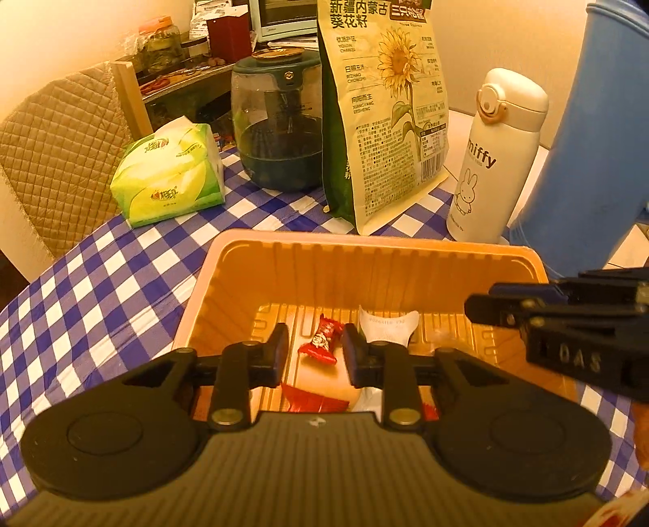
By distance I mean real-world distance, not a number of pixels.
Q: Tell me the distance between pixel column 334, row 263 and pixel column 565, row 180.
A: Around 232 millimetres, point to point.
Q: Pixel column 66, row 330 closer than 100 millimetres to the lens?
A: no
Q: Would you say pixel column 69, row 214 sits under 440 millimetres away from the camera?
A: no
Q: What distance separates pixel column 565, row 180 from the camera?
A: Looks like 203 millimetres.
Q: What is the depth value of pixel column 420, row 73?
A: It's 286 millimetres away.
